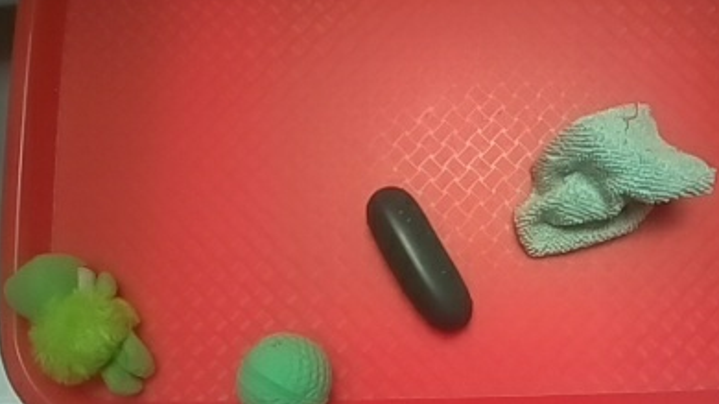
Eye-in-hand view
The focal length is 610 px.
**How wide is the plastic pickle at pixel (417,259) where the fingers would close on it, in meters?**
0.025m.

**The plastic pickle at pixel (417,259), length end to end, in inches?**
2.8in.

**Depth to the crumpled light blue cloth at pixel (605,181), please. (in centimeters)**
25.0cm.

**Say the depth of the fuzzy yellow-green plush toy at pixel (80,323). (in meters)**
0.256m.

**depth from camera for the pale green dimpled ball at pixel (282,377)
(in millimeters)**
251mm.

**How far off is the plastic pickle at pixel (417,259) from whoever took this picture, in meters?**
0.264m.

